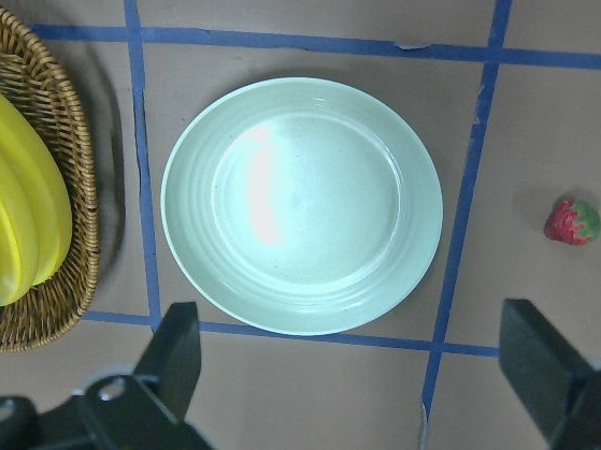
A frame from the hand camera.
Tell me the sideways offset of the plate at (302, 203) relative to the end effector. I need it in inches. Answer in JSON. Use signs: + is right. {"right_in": -0.9}
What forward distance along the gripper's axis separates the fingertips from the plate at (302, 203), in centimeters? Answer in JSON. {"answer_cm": 20.8}
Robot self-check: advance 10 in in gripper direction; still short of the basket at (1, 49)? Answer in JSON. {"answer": false}
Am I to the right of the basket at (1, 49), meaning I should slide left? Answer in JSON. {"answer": true}
